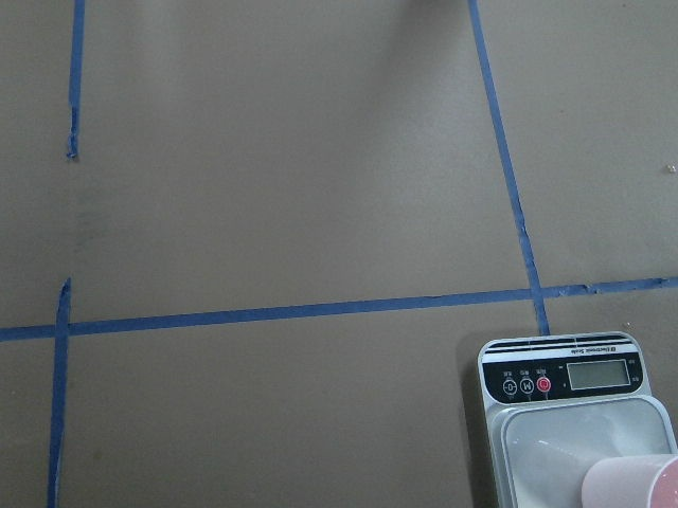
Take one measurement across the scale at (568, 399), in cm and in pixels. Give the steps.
Real size ≈ 14.6 cm
Edge pixels: (488, 431), (662, 405)
Size in pixels = sqrt((662 - 488)^2 + (431 - 405)^2) = 176 px
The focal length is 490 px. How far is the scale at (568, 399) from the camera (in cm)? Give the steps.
Depth = focal length * real size / size in pixels = 490 * 14.6 / 176 = 40.6 cm
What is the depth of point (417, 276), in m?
0.44
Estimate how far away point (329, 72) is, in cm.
48.3
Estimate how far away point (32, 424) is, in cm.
36.5
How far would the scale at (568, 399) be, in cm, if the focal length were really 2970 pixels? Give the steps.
Depth = focal length * real size / size in pixels = 2970 * 14.6 / 176 = 246.4 cm
